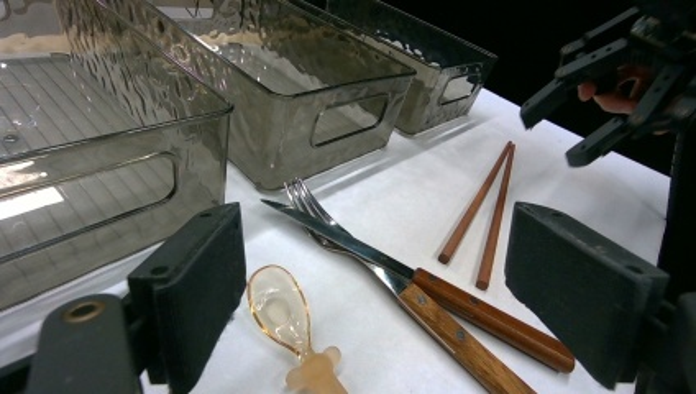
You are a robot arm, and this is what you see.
- Tell me how far into the scene the point at [627, 325] sits, measured from the camera. (in inches)
= 2.6
- The point at [245, 137] and the point at [596, 352]: which of them is farther from the lens?
= point at [245, 137]
- Is the point at [342, 87] nearer the camera than the point at [531, 373] is?
= No.
- Estimate the real-world distance between the point at [627, 325] and the point at [596, 352]. (in inches)
= 0.4
